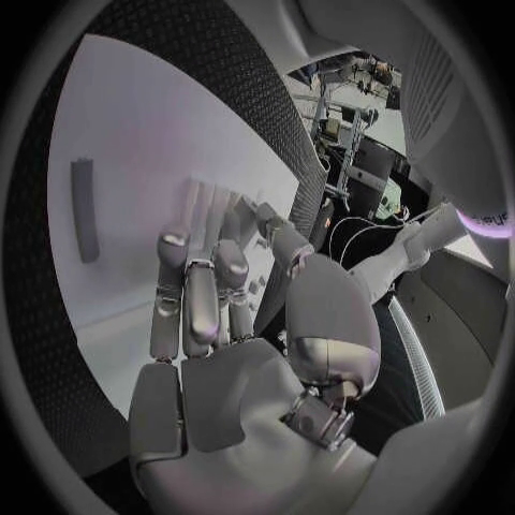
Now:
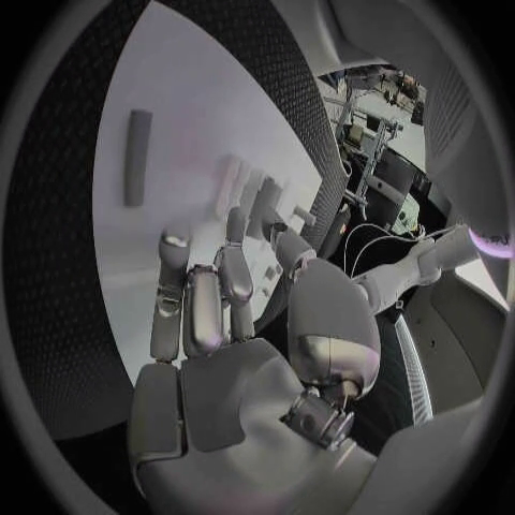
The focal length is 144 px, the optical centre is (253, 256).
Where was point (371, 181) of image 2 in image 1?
[351, 172]
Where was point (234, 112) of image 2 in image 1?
[188, 131]
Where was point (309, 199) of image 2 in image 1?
[286, 204]
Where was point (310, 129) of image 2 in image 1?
[280, 131]
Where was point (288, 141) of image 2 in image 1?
[256, 149]
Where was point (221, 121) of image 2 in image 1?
[174, 145]
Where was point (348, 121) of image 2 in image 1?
[323, 116]
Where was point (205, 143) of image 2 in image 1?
[158, 173]
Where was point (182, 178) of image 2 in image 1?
[139, 217]
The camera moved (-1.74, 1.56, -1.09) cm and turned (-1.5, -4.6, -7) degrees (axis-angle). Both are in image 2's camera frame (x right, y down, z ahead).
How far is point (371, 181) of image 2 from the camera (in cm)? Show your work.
Same point in image 1: (351, 172)
Lens distortion: too large to triangulate
Depth by eye ~ 87.3 cm
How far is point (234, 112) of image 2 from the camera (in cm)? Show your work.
Same point in image 1: (188, 131)
Lens distortion: too large to triangulate
Depth by eye ~ 10.5 cm
